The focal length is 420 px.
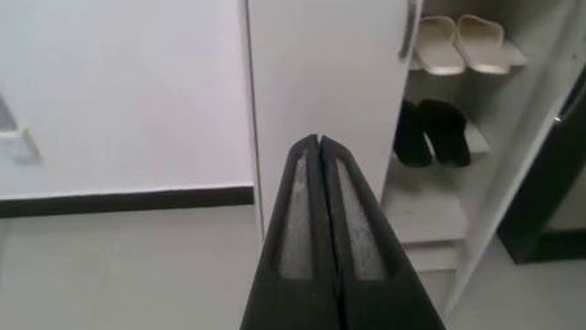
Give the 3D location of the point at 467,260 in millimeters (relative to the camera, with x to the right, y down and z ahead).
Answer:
(353, 194, 864)

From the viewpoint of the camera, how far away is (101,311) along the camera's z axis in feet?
2.85

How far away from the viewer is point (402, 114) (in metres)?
0.81

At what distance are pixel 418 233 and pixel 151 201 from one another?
620 mm

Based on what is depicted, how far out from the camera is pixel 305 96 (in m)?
0.58

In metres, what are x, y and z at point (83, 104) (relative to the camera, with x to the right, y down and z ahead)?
(-0.416, -0.121, 0.832)

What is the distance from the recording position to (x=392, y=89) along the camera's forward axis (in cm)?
59.2

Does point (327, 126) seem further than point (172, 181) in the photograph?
No

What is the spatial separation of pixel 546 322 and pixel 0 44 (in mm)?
1177

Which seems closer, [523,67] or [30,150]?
[523,67]

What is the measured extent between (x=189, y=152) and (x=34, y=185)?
376mm

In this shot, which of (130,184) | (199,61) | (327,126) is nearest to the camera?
(327,126)

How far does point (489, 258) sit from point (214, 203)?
65.8cm

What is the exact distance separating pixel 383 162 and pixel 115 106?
53.8cm

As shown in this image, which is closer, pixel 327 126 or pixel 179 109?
pixel 327 126

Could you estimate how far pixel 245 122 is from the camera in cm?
89.8

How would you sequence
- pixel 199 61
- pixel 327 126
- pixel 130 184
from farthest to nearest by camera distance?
pixel 130 184
pixel 199 61
pixel 327 126

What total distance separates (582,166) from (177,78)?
2.435 feet

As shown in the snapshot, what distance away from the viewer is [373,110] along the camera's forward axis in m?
0.61

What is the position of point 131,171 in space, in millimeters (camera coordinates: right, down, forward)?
(-371, 15, 964)

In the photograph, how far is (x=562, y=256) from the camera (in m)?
0.96

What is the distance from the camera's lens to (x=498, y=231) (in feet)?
3.31

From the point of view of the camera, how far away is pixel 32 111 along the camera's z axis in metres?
0.83
